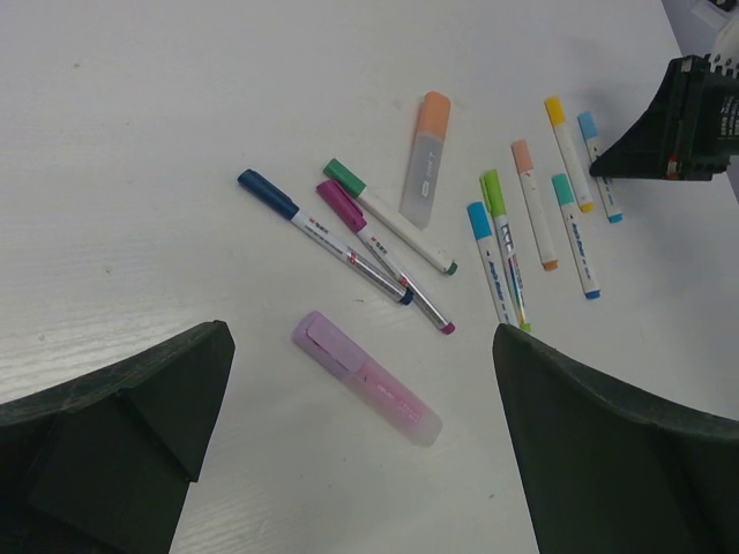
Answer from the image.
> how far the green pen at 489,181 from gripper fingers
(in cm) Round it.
Around 27 cm.
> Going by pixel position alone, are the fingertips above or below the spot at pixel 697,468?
Above.
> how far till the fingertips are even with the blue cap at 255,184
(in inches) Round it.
Around 6 in.
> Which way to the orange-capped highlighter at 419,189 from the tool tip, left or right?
Right.
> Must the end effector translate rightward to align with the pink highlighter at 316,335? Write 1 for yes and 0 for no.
0
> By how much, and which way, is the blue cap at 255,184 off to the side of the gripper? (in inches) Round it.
Left by 3 in.
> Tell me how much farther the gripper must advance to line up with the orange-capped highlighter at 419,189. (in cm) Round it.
Around 18 cm.
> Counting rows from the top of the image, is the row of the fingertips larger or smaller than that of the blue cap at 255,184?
Larger.
